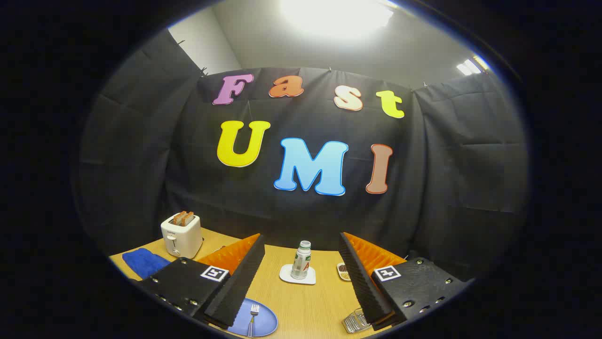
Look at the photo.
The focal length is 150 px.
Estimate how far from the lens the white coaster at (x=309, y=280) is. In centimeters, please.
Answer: roughly 45.1 centimeters
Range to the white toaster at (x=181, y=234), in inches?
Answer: roughly 15.1 inches
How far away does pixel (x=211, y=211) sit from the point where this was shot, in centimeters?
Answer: roughly 74.3 centimeters
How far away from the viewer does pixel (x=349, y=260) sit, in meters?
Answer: roughly 0.105 meters
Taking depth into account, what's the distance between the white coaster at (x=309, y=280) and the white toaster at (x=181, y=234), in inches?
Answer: roughly 20.1 inches
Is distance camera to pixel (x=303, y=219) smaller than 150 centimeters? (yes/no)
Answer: yes
